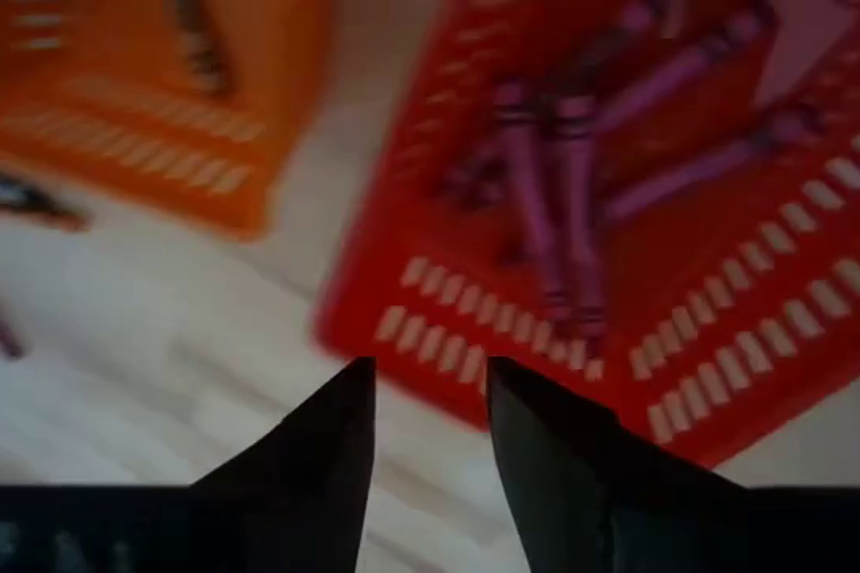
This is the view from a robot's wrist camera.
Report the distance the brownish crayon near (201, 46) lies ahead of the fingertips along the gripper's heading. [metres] 0.084
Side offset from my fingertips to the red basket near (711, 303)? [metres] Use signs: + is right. 0.086
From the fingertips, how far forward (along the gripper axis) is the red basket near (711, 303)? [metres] 0.050
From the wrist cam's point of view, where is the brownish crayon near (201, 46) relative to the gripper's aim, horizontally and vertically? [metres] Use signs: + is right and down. (-0.072, -0.073)
